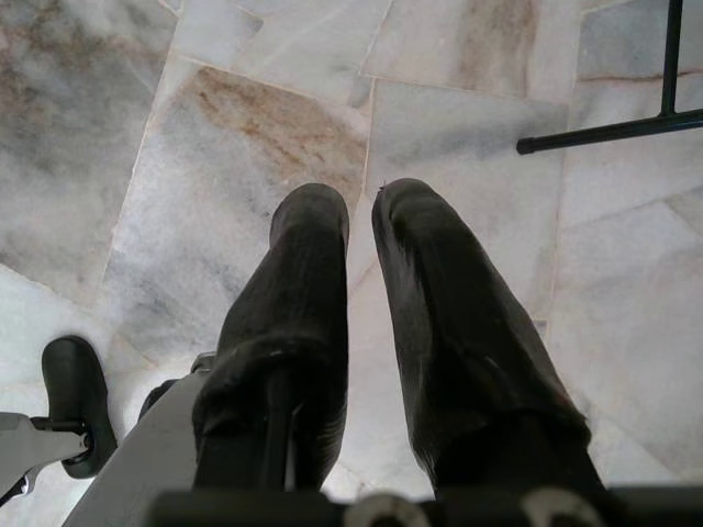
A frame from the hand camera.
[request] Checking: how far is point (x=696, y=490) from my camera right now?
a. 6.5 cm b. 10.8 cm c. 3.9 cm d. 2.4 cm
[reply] a
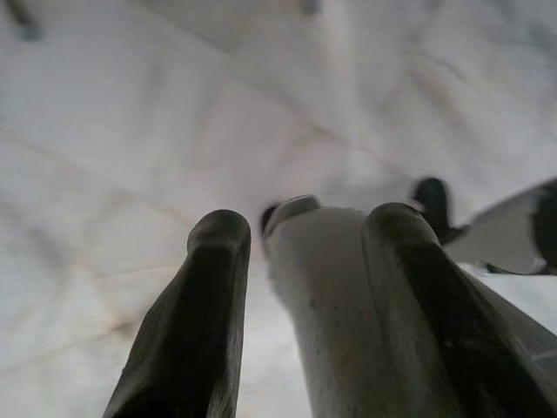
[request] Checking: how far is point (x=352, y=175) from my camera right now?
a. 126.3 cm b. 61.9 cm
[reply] b
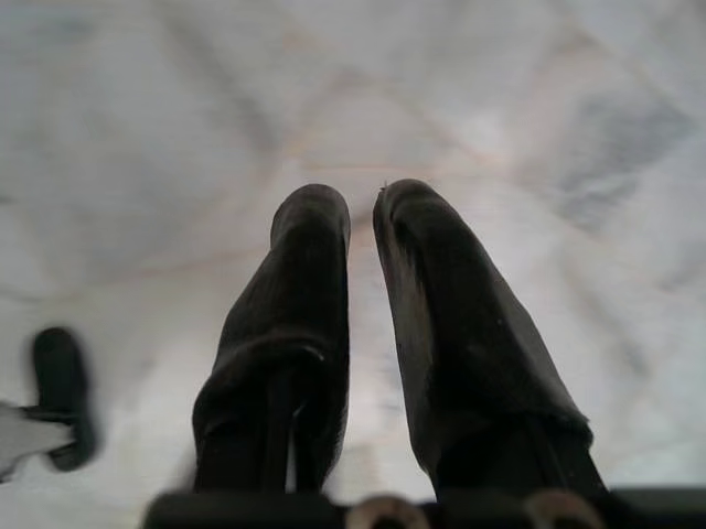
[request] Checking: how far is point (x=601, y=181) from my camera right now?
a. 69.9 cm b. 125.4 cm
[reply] a
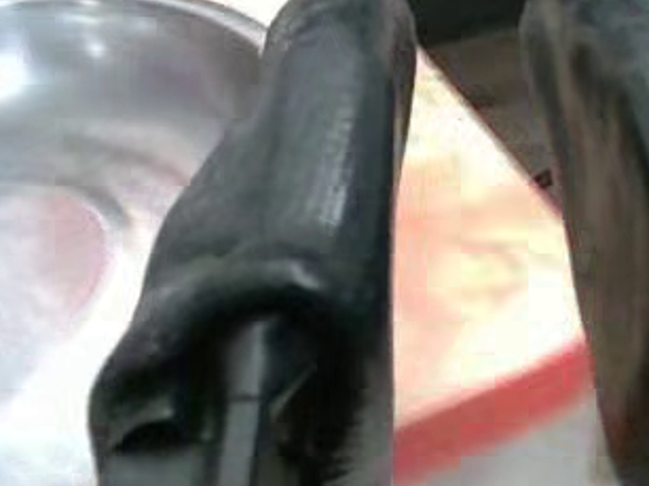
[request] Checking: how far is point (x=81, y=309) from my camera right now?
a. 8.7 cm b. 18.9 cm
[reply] b
